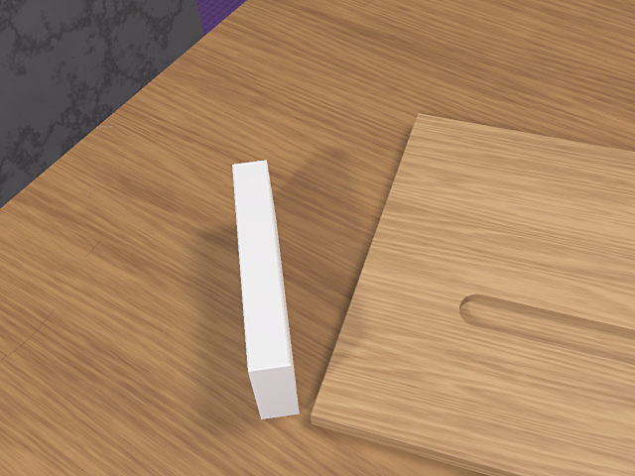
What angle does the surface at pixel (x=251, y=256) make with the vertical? 90 degrees
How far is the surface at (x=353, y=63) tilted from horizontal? 0 degrees
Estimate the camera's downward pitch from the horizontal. 52 degrees
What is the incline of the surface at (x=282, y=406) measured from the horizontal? 90 degrees
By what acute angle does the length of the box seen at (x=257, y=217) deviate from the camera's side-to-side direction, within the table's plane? 83 degrees
